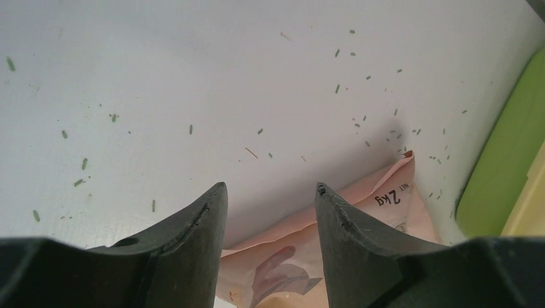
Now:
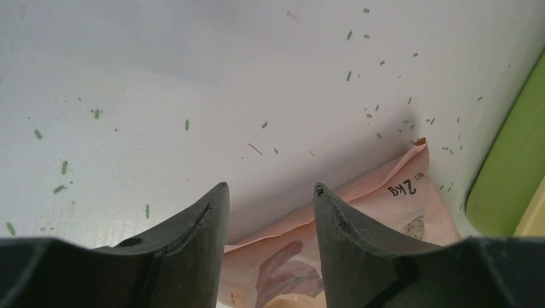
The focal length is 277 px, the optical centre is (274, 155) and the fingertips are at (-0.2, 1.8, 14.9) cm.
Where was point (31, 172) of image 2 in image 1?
[57, 166]
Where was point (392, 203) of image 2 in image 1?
[378, 212]
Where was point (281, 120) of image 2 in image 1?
[275, 128]
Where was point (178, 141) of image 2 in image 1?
[183, 143]
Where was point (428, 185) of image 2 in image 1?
[412, 195]
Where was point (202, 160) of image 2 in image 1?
[203, 161]
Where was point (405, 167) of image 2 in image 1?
[392, 178]
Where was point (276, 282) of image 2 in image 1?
[270, 282]
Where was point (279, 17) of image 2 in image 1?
[273, 37]
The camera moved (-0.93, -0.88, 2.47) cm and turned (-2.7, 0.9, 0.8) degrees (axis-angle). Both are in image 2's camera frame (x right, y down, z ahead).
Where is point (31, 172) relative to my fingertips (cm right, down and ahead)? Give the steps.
Match in image 1: (57, 166)
Lens distortion: small
Without the rotation = (57, 166) rotated by (2.7, -0.9, -0.8) degrees = (50, 156)
Parallax in x = 50 - 31 = 19 px
Pixels from centre = 50 - 274 = -224 px
Depth = (focal length * move right - pixels from centre * move ahead) / parallax = (277 * (-0.93) - (-224) * 2.47) / 19 = (-257.61 - (-553.28)) / 19 = 295.67 / 19 = 15.6 cm
Right of the camera = (x - centre x) * depth / focal length = (31 - 274) * 15.6 / 277 = -13.7 cm
Down from the camera = (y - centre y) * depth / focal length = (172 - 155) * 15.6 / 277 = 1.0 cm
Offset = (right, down, depth) - fingertips = (-13.7, 1.0, 15.6) - (-0.2, 1.8, 14.9) = (-13.5, -0.8, 0.7) cm
If I closed now, would that point be between the fingertips? no
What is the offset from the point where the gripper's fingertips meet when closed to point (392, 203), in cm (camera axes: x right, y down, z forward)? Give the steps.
Match in image 1: (378, 212)
Lens distortion: small
Without the rotation = (378, 212) rotated by (2.7, -0.9, -0.8) degrees = (373, 197)
Parallax in x = 373 - 392 = -19 px
Pixels from centre = 373 - 274 = 99 px
Depth = (focal length * move right - pixels from centre * move ahead) / parallax = (277 * (-0.93) - 99 * 2.47) / (-19) = (-257.61 - 244.53) / (-19) = -502.14 / (-19) = 26.4 cm
Right of the camera: about 11.4 cm
Down from the camera: about 4.7 cm
Offset = (right, down, depth) - fingertips = (11.4, 4.7, 26.4) - (-0.2, 1.8, 14.9) = (11.6, 2.9, 11.5) cm
If I closed now, would that point be between the fingertips? no
